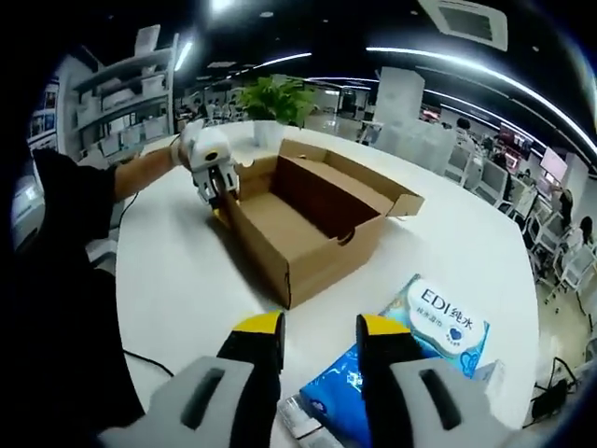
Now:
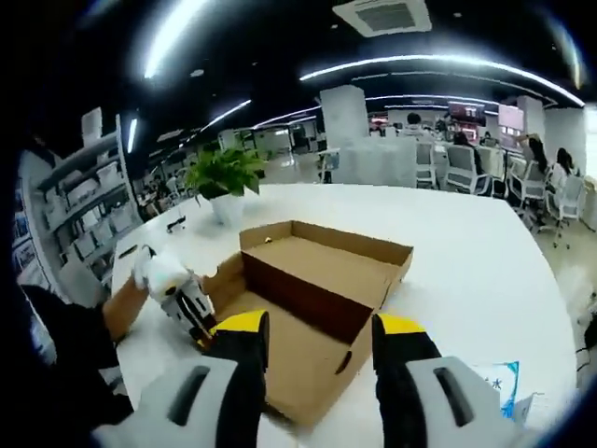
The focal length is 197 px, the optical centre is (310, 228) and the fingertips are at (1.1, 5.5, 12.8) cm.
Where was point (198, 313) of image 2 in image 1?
[224, 186]
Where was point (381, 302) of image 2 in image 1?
[387, 211]
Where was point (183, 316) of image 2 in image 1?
[209, 186]
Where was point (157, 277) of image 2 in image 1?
[204, 141]
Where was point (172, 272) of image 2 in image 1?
[219, 141]
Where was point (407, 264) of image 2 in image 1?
[416, 205]
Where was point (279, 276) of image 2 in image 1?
[306, 178]
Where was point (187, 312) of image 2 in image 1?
[213, 185]
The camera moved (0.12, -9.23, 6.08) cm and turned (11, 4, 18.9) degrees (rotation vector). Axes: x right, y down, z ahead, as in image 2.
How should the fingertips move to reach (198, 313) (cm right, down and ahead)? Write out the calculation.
Match in image 1: (224, 186)
Lens distortion: too large to triangulate
Estimated depth ≈ 25.2 cm
Right of the camera ≈ -17.7 cm
Down from the camera ≈ 13.3 cm
From the fingertips = (right, down, depth) - fingertips = (-17.7, 13.3, 25.2) - (1.1, 5.5, 12.8) = (-18.8, 7.8, 12.4) cm
Between the fingers? no
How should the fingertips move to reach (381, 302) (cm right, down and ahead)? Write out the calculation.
Match in image 1: (387, 211)
Lens distortion: too large to triangulate
Estimated depth ≈ 21.3 cm
Right of the camera ≈ 8.5 cm
Down from the camera ≈ 8.9 cm
From the fingertips = (right, down, depth) - fingertips = (8.5, 8.9, 21.3) - (1.1, 5.5, 12.8) = (7.4, 3.4, 8.5) cm
Between the fingers? no
